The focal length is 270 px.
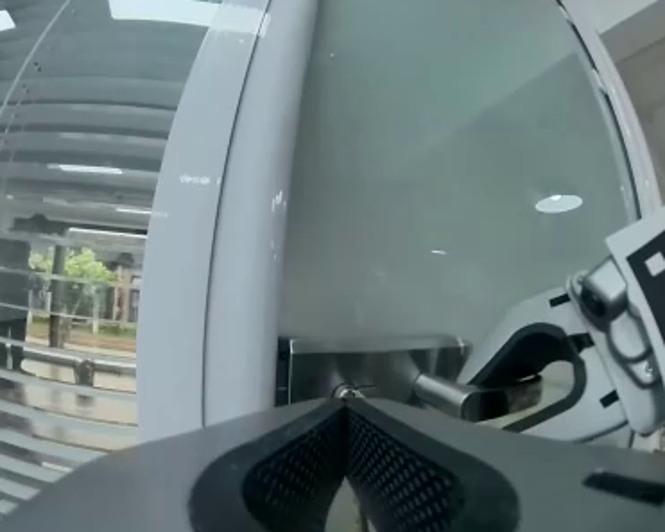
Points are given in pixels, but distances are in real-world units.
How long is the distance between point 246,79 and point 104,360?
4.31m

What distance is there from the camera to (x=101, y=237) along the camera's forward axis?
3249mm

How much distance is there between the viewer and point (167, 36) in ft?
6.39

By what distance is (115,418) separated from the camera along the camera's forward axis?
5.733ft

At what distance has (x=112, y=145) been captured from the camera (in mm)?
2923

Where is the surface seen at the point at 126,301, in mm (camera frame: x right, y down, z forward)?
(-2925, 515, 3302)

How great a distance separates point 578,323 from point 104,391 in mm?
3535

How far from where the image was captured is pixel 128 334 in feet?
10.73

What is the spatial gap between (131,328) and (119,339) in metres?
0.26

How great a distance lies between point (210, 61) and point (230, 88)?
26 mm

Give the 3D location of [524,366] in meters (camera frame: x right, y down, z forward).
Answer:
(0.149, 0.079, 0.177)

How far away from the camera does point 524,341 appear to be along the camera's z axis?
17.0 cm

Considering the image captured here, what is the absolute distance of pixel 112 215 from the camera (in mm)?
3133

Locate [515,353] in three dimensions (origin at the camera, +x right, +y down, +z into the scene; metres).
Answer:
(0.136, 0.066, 0.173)

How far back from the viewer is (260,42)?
0.15m

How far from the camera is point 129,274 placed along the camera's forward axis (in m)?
3.34

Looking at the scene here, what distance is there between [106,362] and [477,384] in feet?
13.96
